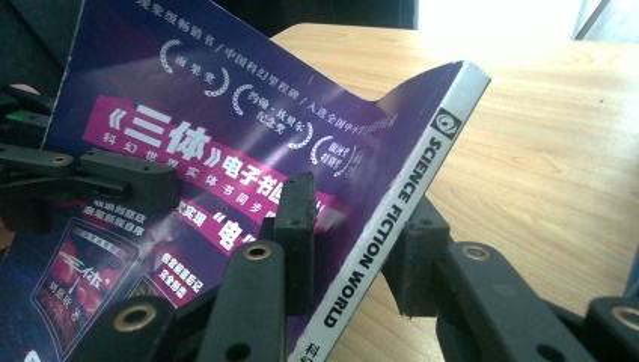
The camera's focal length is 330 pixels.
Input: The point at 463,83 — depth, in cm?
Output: 6.8 centimeters
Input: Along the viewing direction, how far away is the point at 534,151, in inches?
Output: 9.7 inches
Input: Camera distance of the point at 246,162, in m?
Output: 0.154 meters
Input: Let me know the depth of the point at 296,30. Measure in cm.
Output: 57.8 centimeters
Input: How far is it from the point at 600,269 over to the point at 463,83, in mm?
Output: 174 millimeters
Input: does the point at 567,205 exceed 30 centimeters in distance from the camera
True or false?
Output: false
